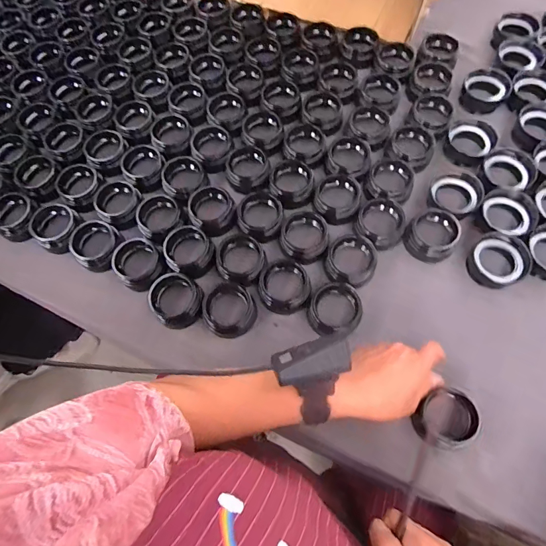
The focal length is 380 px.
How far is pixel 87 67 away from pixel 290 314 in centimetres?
57.7

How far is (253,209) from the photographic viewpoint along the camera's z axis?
1.743 feet

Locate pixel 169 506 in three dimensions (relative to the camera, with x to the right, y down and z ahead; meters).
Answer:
(-0.065, 0.146, 0.240)

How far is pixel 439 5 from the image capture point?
0.709 m

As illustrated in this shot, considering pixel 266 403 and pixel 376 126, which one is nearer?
pixel 266 403

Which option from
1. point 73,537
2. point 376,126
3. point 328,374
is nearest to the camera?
point 73,537

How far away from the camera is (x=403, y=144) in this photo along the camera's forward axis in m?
0.568

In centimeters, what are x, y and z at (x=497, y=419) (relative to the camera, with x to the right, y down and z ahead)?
(26.3, 17.1, 45.0)

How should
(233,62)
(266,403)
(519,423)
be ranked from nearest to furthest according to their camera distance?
(266,403)
(519,423)
(233,62)

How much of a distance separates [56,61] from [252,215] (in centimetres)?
51.4

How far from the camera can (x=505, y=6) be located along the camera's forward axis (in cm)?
70.7

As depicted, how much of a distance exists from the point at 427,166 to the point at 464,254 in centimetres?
15.3

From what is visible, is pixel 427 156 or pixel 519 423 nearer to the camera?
pixel 519 423

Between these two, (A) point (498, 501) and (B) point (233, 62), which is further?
(B) point (233, 62)

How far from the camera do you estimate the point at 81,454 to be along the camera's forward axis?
259 millimetres

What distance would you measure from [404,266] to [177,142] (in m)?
0.394

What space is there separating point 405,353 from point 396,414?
0.061m

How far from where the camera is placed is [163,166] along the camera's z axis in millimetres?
576

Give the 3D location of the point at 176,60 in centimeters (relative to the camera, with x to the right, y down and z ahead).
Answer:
(-16.9, -37.2, 67.1)

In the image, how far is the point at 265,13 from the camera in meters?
0.721

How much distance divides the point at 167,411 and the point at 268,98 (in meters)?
0.510

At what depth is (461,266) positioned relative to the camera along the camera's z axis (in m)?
0.519

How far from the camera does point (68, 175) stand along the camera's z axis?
574mm
